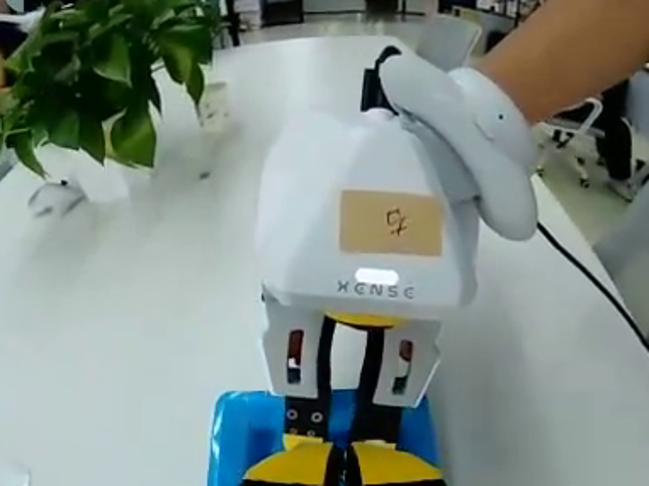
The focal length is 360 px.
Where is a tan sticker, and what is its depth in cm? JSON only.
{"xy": [379, 221], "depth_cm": 8.7}
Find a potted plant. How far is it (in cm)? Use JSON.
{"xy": [82, 92], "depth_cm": 27.0}
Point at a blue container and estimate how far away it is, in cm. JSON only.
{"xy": [248, 423], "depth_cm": 21.2}
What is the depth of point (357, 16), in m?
4.764
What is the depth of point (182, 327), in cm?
29.2
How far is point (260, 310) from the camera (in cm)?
30.4
